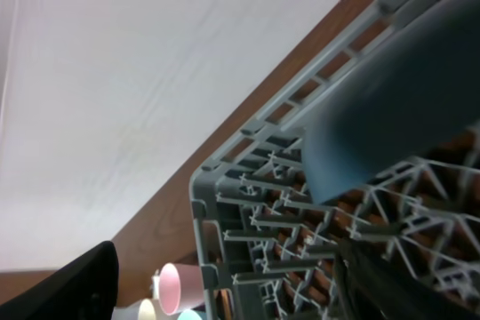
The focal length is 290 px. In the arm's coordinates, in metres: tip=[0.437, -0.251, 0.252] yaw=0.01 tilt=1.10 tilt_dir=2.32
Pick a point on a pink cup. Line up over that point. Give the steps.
Pink cup: at (181, 290)
Where the gripper would land: (459, 254)
Error right in the picture ≈ -0.340 m
Error up in the picture ≈ -0.061 m
Picture right, in the arm's axes = (cos(yaw), sin(yaw)) = (cos(0.01), sin(0.01)) = (1.000, 0.010)
Picture up, in the arm's axes = (-sin(yaw), cos(yaw)) = (-0.010, 1.000)
Move = error right * picture right + error up * picture up = -0.340 * (1.000, 0.010) + (-0.061) * (-0.010, 1.000) = (-0.339, -0.064) m
Target = tip + move = (0.437, -0.251) + (-0.339, -0.064) = (0.098, -0.315) m
Distance to move = sqrt((-0.339)^2 + (-0.064)^2) = 0.345 m
Lined up before the move (within 0.02 m)? 0.345 >= 0.02, so no
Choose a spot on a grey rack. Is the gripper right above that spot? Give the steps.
Grey rack: at (252, 167)
Where the gripper would land: (459, 254)
Error right in the picture ≈ -0.229 m
Error up in the picture ≈ 0.119 m
Picture right, in the arm's axes = (cos(yaw), sin(yaw)) = (cos(0.01), sin(0.01)) = (1.000, 0.010)
Picture up, in the arm's axes = (-sin(yaw), cos(yaw)) = (-0.010, 1.000)
Move = error right * picture right + error up * picture up = -0.229 * (1.000, 0.010) + 0.119 * (-0.010, 1.000) = (-0.230, 0.117) m
Target = tip + move = (0.437, -0.251) + (-0.230, 0.117) = (0.207, -0.134) m
Distance to move = sqrt((-0.230)^2 + 0.117^2) = 0.258 m
Lined up (within 0.02 m)? 0.258 >= 0.02, so no
